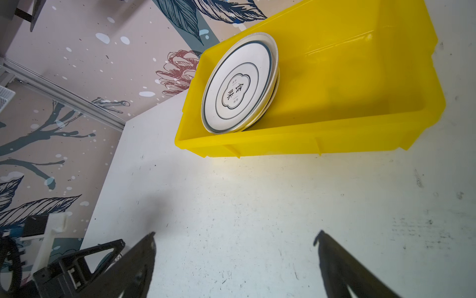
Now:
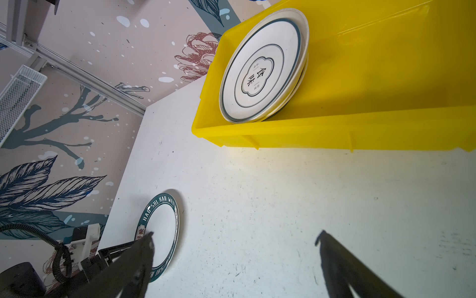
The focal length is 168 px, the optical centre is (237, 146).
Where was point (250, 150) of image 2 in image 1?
[232, 159]
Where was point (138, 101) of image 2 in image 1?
[117, 116]
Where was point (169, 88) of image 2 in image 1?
[150, 102]
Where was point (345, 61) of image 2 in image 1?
[311, 77]
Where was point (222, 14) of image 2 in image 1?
[201, 34]
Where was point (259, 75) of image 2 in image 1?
[237, 90]
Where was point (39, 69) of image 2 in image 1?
[6, 84]
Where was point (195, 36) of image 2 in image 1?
[176, 53]
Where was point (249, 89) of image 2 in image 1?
[228, 102]
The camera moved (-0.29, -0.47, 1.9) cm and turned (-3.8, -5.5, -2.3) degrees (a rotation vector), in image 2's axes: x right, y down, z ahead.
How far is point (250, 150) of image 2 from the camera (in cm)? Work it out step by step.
In image 1: (232, 159)
Lens distortion: small
Without the rotation = (232, 159) rotated by (3.8, 5.5, 2.3) degrees = (248, 148)
Parallax in x = 248 - 250 = -2 px, too small to triangulate
Depth ~ 34.8 cm
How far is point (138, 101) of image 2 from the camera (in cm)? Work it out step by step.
In image 1: (117, 116)
Lens distortion: small
Without the rotation = (117, 116) rotated by (3.8, 5.5, 2.3) degrees = (140, 102)
Parallax in x = 140 - 138 = 2 px, too small to triangulate
Depth ~ 79.4 cm
